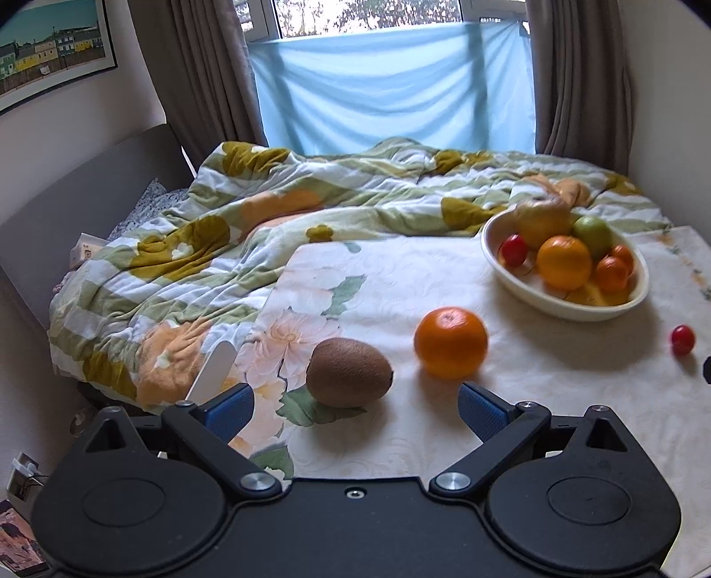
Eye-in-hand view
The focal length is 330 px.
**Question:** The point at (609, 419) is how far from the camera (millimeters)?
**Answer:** About 76 mm

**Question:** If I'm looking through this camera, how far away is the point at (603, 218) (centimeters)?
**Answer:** About 69.7 cm

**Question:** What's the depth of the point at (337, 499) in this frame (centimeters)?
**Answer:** About 5.8 cm

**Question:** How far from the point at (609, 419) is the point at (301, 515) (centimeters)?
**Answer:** About 9.1 cm

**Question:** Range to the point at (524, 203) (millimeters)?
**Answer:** About 313 mm

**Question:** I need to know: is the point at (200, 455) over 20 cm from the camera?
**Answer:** No

